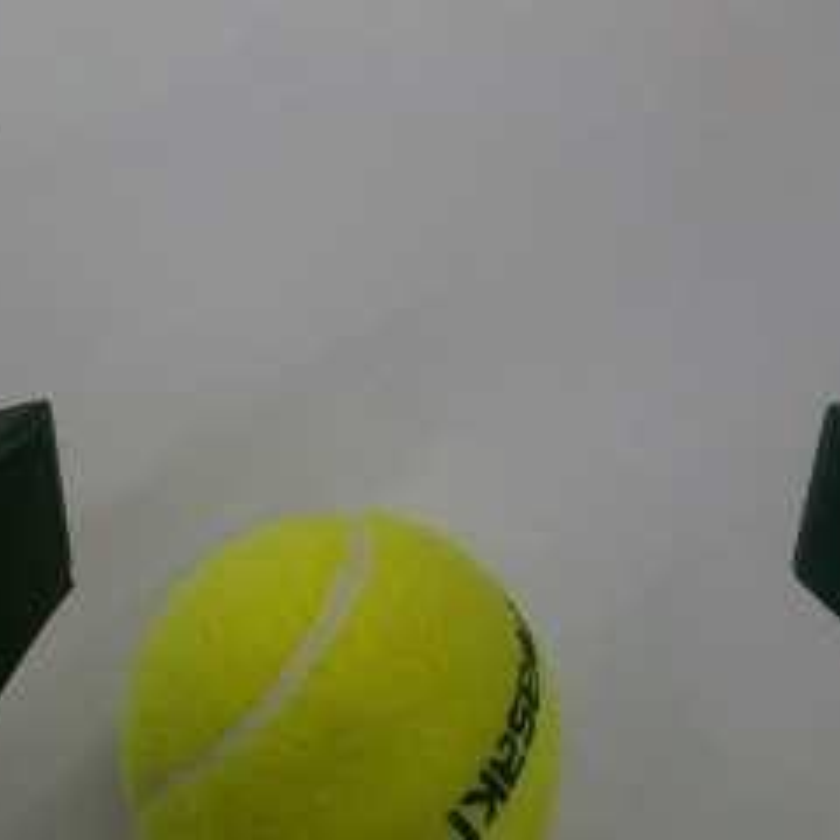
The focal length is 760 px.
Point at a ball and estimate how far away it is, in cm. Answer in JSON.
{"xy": [344, 684], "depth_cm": 9.1}
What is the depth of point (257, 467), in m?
0.171
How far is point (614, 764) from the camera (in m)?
0.162
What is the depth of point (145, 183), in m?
0.197
